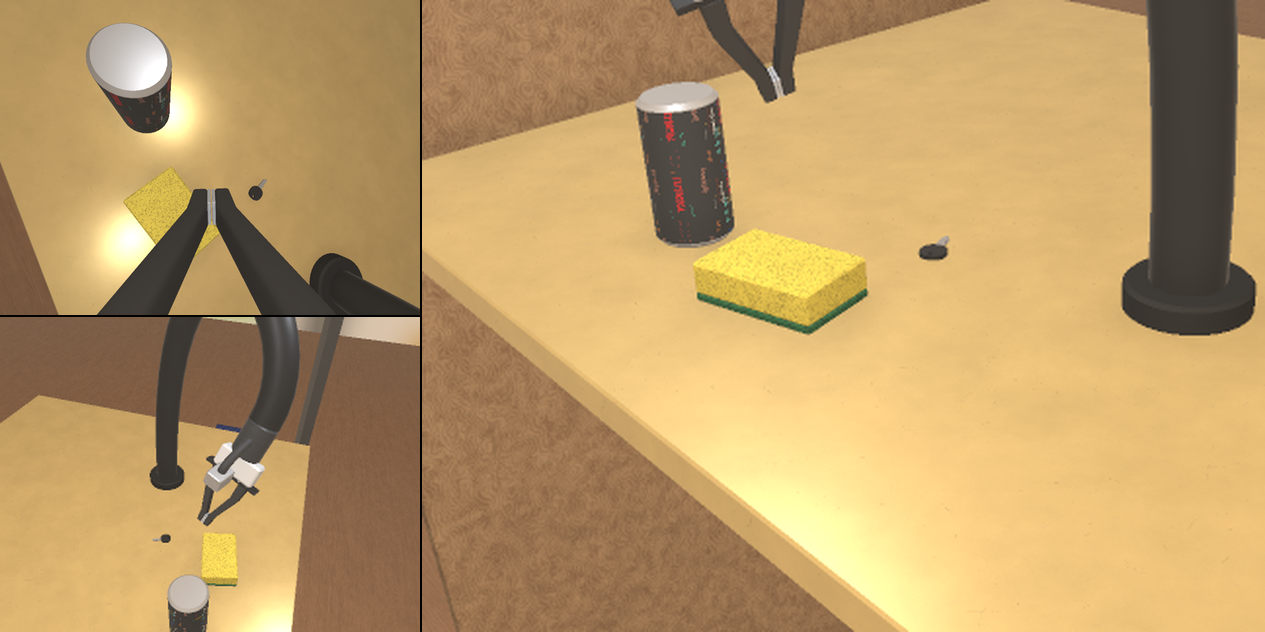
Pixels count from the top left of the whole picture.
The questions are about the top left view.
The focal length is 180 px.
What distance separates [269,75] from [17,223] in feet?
4.55

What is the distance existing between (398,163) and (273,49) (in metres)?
0.35

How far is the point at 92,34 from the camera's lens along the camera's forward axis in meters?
0.26

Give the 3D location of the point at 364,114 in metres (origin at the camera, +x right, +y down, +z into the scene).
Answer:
(0.316, -0.086, 0.364)

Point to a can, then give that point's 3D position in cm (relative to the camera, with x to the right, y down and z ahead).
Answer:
(133, 74), at (-6.1, -6.6, 14.2)

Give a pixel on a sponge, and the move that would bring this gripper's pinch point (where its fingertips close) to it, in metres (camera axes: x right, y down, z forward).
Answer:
(164, 206), offset (-0.058, 0.033, 0.101)

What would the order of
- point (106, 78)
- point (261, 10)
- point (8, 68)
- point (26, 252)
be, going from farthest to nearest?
point (26, 252)
point (261, 10)
point (8, 68)
point (106, 78)

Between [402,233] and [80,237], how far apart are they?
0.56 metres

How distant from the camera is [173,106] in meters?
0.27

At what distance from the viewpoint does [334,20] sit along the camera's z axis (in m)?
0.38

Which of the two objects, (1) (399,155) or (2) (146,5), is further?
(1) (399,155)

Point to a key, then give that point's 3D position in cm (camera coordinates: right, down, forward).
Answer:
[256,191], at (7.5, 5.3, 28.3)

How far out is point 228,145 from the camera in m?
0.28

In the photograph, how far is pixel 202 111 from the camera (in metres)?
0.28

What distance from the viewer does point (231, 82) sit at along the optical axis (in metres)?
0.30

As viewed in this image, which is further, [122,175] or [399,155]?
[399,155]

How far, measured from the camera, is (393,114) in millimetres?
384

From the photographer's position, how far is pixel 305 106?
0.33m

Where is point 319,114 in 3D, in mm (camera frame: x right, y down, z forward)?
(205, -81, 336)

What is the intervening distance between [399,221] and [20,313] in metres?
1.59
